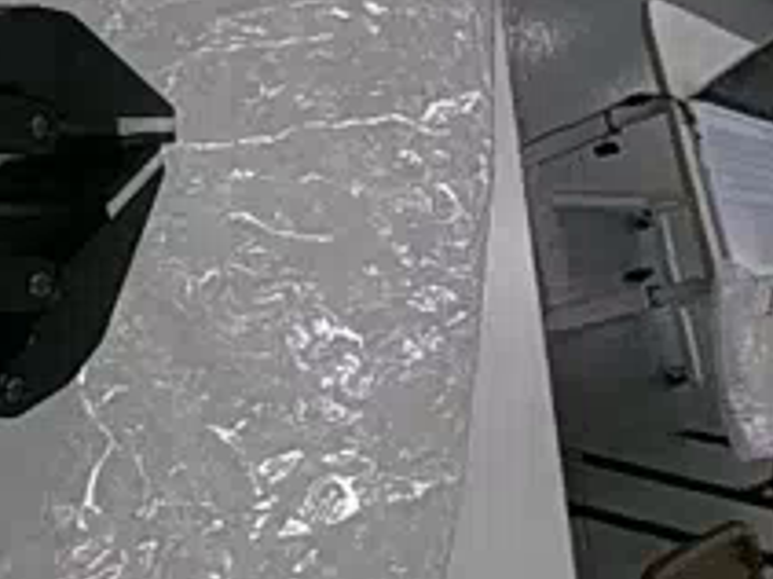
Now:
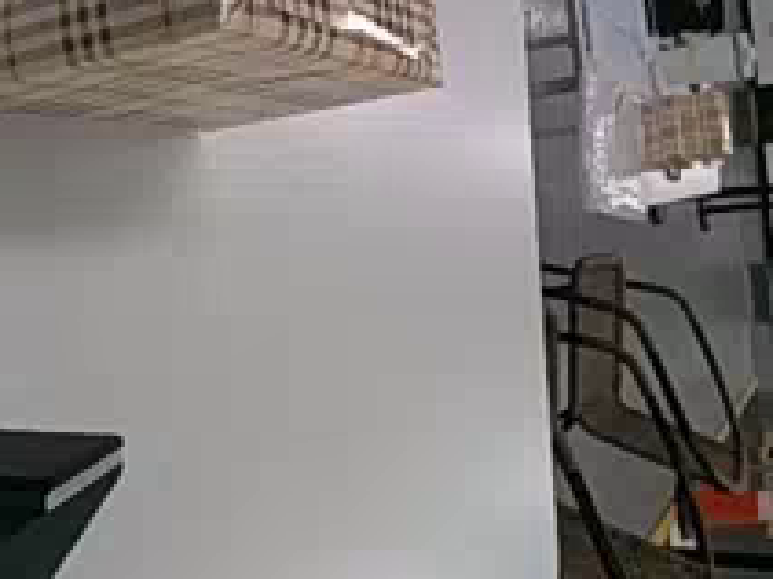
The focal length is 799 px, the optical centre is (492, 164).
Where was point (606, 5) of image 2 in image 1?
[744, 185]
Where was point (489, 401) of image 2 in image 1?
out of view
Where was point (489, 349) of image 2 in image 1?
out of view
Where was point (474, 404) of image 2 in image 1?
out of view
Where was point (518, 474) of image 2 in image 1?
out of view
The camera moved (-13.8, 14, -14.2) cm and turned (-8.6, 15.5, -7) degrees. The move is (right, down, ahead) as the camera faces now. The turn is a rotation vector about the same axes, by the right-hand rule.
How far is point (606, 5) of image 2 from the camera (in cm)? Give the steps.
Match in image 1: (744, 185)
Lens distortion: small
Without the rotation = (744, 185) rotated by (8.6, -15.5, 7) degrees = (524, 82)
Shift in x = 524 - 606 = -82 px
Pixels from centre = 524 - 492 = 32 px
Depth = (focal length × move right - pixels from centre × move ahead) / shift = (799 × (-13.8) - 32 × (-14.2)) / (-82) = (-11026.2 - (-454.4)) / (-82) = -10571.8 / (-82) = 128.9 cm
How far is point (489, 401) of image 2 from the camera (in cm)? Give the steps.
Match in image 1: out of view, so can't triangulate
Estimated depth ≈ 51.8 cm
